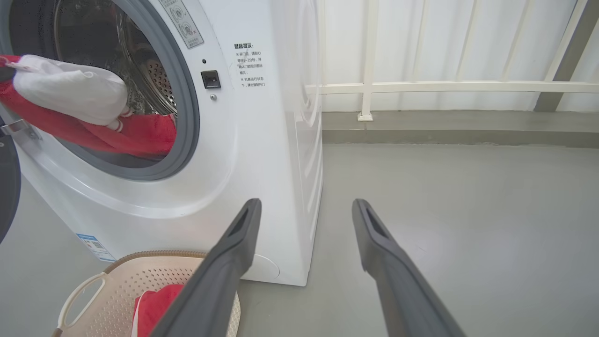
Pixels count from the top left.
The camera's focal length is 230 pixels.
Check if the white rail seen at (445,86) is closer to camera than point (259,101). Answer: nope
Ranking point (544,270) and point (76,252) by distance from the camera, which comes out farther? Answer: point (76,252)
closest to cam between point (323,121) and point (95,81)? Answer: point (95,81)
